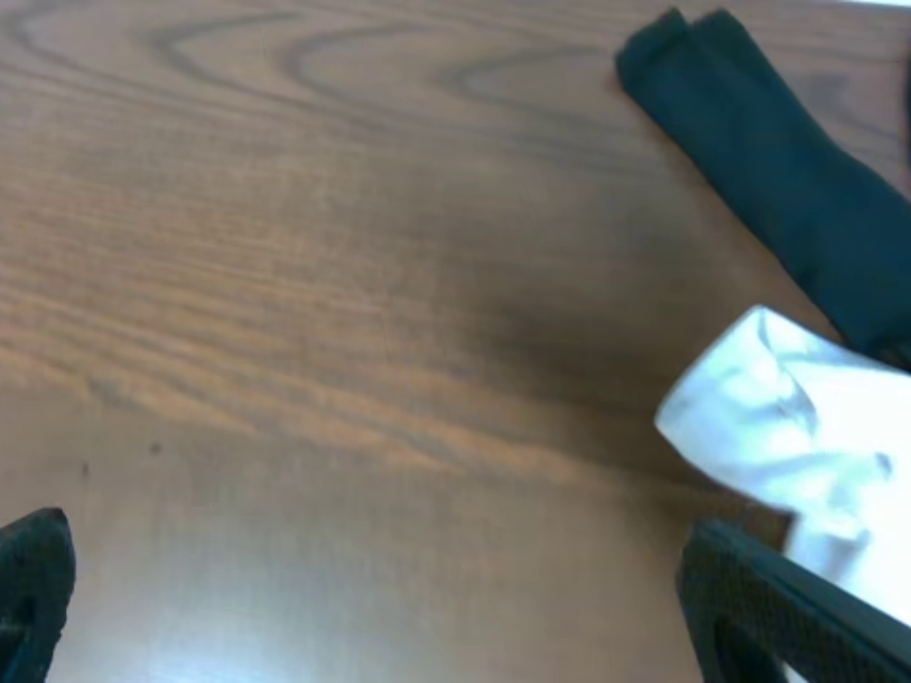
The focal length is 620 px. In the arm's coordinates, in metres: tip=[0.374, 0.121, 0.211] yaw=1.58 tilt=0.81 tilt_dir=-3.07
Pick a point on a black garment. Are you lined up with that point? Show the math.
Black garment: pixel (894, 281)
Going straight down, the gripper lands at: (405, 578)
Offset right in the picture ≈ 0.250 m
Offset up in the picture ≈ 0.141 m
Picture right, in the arm's axes = (cos(yaw), sin(yaw)) = (cos(1.58), sin(1.58)) = (-0.009, 1.000)
Picture up, in the arm's axes = (-sin(yaw), cos(yaw)) = (-1.000, -0.009)
Move = offset right × picture right + offset up × picture up = 0.250 × (-0.009, 1.000) + 0.141 × (-1.000, -0.009) = (-0.143, 0.249) m
Goal = tip + move = (0.374, 0.121) + (-0.143, 0.249) = (0.231, 0.370) m
Distance to move = √((-0.143)² + 0.249²) = 0.287 m
Lined up (within 0.02 m)? 0.287 ≥ 0.02, so no
